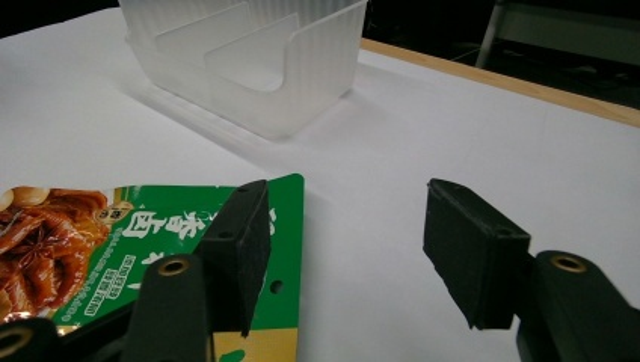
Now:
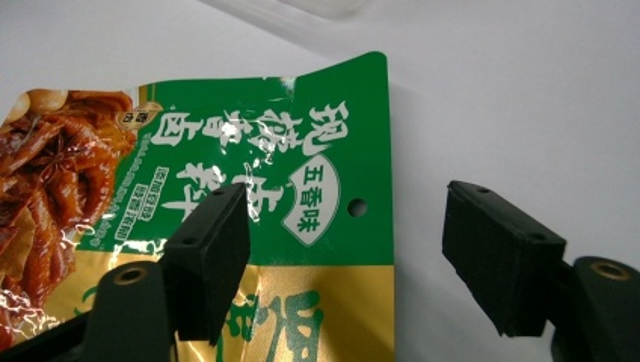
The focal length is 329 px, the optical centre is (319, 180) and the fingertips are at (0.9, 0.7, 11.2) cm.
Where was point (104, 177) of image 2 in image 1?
[79, 263]
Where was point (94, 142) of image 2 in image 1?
[72, 234]
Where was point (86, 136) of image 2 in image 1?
[65, 228]
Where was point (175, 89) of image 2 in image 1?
[145, 192]
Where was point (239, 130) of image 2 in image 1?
[194, 227]
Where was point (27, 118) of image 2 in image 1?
[9, 211]
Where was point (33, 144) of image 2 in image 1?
[15, 234]
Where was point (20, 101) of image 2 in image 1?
[4, 196]
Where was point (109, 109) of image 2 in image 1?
[86, 206]
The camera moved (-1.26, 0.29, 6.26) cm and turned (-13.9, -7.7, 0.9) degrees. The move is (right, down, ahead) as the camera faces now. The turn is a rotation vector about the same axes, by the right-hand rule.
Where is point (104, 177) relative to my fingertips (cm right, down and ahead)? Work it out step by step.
In image 1: (79, 263)
Lens distortion: small
Without the rotation = (79, 263) rotated by (13.9, 7.7, -0.9) degrees = (147, 181)
Disparity in x = 147 - 104 = 43 px
Pixels from centre = 147 - 319 = -172 px
Depth = (focal length * move right - pixels from centre * move ahead) / disparity = (329 * (-1.26) - (-172) * 6.26) / 43 = (-414.54 - (-1076.72)) / 43 = 662.18 / 43 = 15.4 cm
Right of the camera = (x - centre x) * depth / focal length = (104 - 319) * 15.4 / 329 = -10.1 cm
Down from the camera = (y - centre y) * depth / focal length = (177 - 180) * 15.4 / 329 = -0.1 cm
From the fingertips = (right, down, depth) - fingertips = (-10.1, -0.1, 15.4) - (0.9, 0.7, 11.2) = (-11.0, -0.8, 4.2) cm
Between the fingers? no
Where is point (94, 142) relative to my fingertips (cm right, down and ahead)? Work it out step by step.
In image 1: (72, 234)
Lens distortion: small
Without the rotation = (72, 234) rotated by (13.9, 7.7, -0.9) degrees = (137, 156)
Disparity in x = 137 - 94 = 43 px
Pixels from centre = 137 - 319 = -182 px
Depth = (focal length * move right - pixels from centre * move ahead) / disparity = (329 * (-1.26) - (-182) * 6.26) / 43 = (-414.54 - (-1139.32)) / 43 = 724.78 / 43 = 16.9 cm
Right of the camera: about -11.7 cm
Down from the camera: about -2.0 cm
From the fingertips = (right, down, depth) - fingertips = (-11.7, -2.0, 16.9) - (0.9, 0.7, 11.2) = (-12.6, -2.7, 5.7) cm
Between the fingers? no
